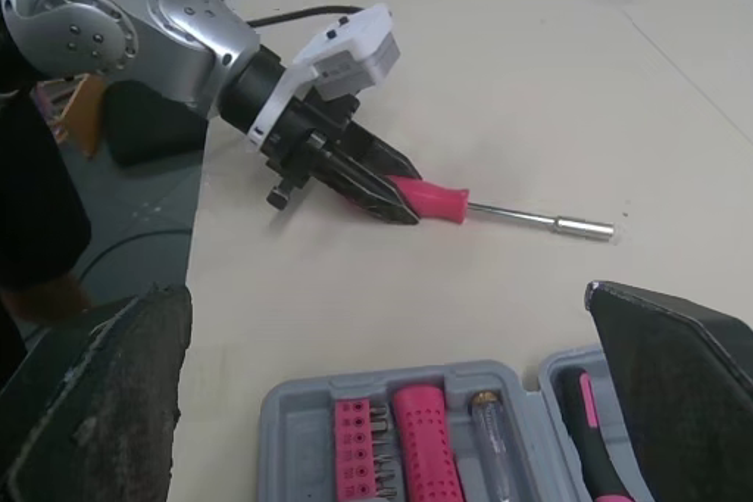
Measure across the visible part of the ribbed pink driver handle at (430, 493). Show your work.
Real size ≈ 2.2 cm
Edge pixels: (407, 497), (461, 489)
Size in pixels = √((461 - 407)² + (497 - 489)²) = 55 px
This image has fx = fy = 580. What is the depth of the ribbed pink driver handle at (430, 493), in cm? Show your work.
Depth = focal length × real size / size in pixels = 580 × 2.2 / 55 = 23.2 cm
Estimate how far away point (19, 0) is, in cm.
29.7
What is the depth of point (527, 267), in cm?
34.1
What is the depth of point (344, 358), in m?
0.304
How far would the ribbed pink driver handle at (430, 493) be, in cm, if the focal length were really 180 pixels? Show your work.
Depth = focal length × real size / size in pixels = 180 × 2.2 / 55 = 7.2 cm
